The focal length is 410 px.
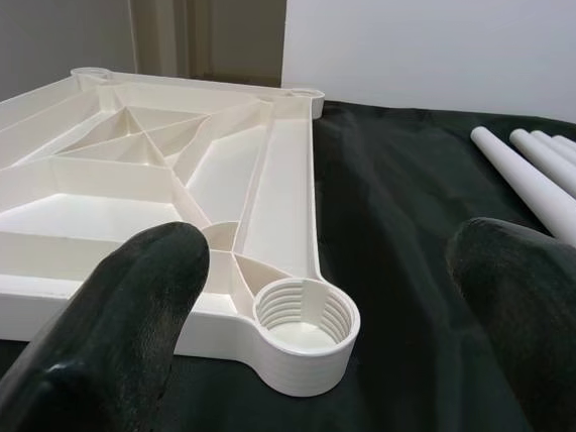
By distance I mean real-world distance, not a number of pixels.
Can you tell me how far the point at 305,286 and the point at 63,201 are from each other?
229 mm

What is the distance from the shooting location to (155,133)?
42.5 centimetres

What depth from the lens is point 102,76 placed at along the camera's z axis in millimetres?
590

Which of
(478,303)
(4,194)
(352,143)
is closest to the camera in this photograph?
(478,303)

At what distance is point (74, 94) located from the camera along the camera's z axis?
1.798 feet

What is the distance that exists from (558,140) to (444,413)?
0.538 m

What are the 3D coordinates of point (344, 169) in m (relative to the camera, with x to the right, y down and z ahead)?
(0.062, -0.052, 0.450)

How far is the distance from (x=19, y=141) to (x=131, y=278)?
1.343ft

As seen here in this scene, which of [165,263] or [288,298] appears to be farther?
[288,298]

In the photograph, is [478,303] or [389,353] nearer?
[478,303]

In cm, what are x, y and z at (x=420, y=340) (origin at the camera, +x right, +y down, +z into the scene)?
(7.2, 6.7, 22.0)

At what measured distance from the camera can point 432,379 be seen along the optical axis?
0.651ft

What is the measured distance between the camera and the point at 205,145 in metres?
0.452

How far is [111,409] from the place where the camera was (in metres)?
0.060

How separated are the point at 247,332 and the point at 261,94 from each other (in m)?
0.458

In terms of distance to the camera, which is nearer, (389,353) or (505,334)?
(505,334)

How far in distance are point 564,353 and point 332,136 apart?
0.500 metres

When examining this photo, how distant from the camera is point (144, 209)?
333 millimetres

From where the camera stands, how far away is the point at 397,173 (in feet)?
1.476

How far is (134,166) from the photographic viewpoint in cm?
33.9

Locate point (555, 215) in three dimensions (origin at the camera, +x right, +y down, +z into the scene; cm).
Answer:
(23.7, -0.1, 35.6)

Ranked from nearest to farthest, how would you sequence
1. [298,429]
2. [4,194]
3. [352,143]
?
1. [298,429]
2. [4,194]
3. [352,143]
